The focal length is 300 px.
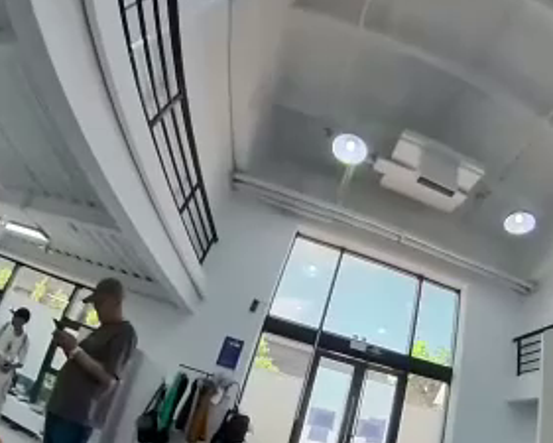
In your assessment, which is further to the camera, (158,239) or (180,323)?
(180,323)

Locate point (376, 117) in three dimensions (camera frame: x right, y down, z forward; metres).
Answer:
(1.402, -1.616, 4.434)

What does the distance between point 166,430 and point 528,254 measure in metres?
6.62

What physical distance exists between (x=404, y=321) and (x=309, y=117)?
11.958 feet

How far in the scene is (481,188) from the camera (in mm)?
4319

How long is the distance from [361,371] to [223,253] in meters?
2.81

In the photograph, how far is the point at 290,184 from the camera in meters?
5.27

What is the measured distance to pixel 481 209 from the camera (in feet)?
14.96

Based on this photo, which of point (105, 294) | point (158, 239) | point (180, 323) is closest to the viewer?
point (105, 294)

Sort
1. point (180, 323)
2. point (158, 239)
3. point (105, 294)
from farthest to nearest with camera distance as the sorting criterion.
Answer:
point (180, 323)
point (158, 239)
point (105, 294)

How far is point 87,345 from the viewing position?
1.51 meters

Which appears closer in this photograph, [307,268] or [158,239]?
[158,239]

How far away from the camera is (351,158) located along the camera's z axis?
429.4cm

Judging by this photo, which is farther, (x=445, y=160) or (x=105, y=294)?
(x=445, y=160)

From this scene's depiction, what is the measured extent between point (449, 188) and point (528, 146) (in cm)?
150.2

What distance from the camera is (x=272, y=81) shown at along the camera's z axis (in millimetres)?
4719

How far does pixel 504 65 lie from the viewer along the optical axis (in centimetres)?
311.9

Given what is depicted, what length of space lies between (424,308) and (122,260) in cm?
471.5

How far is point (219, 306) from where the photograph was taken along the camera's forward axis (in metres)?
4.30

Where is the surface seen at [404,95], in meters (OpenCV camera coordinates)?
(1.656, -1.854, 4.035)

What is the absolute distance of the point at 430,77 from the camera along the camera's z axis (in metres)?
3.71

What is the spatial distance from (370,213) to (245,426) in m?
3.76

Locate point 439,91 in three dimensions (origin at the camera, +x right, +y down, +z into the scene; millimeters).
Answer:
(2054, -1903, 3761)
